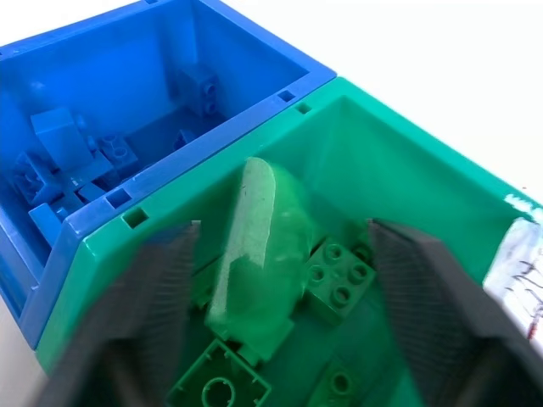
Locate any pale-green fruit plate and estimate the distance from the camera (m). I'd need a view that shows the pale-green fruit plate, and this one doesn't.
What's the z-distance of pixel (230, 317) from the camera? Depth: 0.119 m.
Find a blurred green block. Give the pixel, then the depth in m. (254, 245), 0.114 m
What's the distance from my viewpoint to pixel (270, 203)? 0.120 m from the camera.
